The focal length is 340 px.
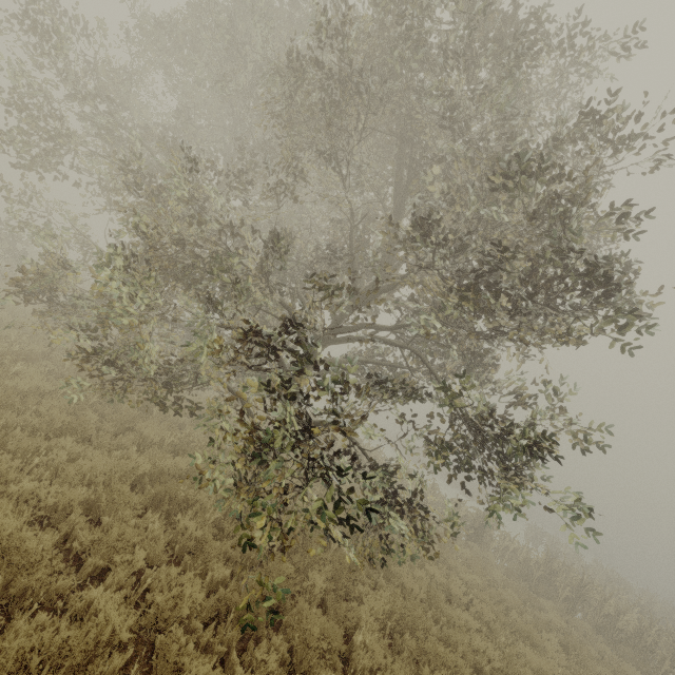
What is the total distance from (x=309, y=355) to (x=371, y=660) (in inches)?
189

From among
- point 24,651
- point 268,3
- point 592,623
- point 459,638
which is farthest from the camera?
point 592,623

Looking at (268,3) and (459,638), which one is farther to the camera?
(268,3)

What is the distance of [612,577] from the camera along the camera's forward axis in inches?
909

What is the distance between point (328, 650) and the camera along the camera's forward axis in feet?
16.0

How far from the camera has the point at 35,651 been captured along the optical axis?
9.77ft

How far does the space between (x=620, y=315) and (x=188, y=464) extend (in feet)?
27.9

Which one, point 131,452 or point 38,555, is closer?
point 38,555

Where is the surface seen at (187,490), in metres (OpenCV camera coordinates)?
(-2.87, 2.93, 6.45)

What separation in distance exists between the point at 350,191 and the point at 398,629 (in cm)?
1097

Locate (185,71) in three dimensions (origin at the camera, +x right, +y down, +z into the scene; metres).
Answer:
(-5.53, -9.67, 12.25)

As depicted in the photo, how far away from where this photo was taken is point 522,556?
15125 millimetres

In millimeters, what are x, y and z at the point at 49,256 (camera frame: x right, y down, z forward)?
(-6457, -1806, 7555)

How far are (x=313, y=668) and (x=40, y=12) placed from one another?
49.8 feet

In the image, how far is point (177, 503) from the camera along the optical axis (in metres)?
6.22

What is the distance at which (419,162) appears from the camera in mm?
7688

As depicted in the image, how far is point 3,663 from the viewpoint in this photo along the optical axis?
110 inches

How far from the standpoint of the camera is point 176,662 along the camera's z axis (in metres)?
3.96

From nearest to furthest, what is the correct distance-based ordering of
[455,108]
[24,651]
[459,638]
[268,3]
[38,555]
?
[24,651] < [38,555] < [455,108] < [459,638] < [268,3]

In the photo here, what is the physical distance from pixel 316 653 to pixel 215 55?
1421 cm

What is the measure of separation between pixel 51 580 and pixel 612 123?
8.86 metres

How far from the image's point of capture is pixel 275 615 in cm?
367

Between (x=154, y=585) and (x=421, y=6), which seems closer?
(x=154, y=585)
